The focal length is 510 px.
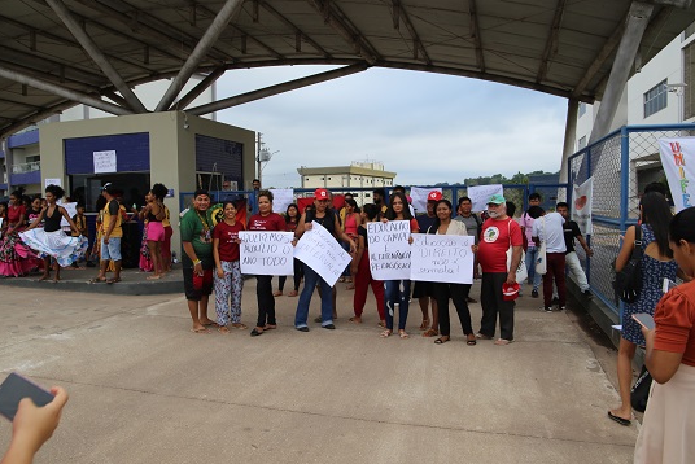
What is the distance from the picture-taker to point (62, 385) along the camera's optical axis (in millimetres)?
4969

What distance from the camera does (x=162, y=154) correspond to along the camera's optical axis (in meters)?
13.5

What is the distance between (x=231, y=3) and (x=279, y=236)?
6929mm

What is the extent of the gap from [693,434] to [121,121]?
14599 millimetres

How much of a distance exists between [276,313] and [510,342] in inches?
147

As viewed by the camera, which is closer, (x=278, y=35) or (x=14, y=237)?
(x=14, y=237)

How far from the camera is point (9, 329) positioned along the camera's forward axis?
708cm

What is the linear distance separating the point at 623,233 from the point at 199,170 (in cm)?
1137

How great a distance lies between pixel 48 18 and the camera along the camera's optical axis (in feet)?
46.4

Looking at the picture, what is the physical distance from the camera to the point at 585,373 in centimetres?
528

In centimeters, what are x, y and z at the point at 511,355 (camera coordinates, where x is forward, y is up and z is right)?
(590, -143, 189)

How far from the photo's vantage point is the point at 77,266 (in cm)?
1265

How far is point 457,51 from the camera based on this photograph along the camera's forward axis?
14.8 m

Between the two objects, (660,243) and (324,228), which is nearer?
(660,243)

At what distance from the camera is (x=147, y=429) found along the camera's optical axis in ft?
13.1

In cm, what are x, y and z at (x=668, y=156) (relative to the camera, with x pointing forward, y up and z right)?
(513, 75, 319)

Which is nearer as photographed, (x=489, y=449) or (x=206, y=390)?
(x=489, y=449)

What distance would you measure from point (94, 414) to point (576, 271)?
7.18 meters

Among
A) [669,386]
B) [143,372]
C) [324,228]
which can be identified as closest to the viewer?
[669,386]

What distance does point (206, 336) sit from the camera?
681 centimetres

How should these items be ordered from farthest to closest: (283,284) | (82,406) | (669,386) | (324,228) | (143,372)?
(283,284) > (324,228) > (143,372) > (82,406) > (669,386)

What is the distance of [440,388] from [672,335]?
3013mm

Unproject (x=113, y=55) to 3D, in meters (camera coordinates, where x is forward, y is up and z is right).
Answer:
(17.39, 6.07, -8.04)
